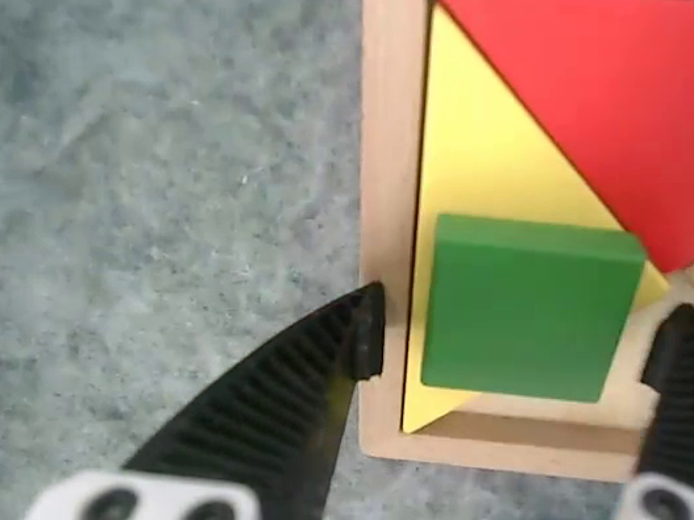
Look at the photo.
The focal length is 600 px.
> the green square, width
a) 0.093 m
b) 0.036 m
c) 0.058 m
b)
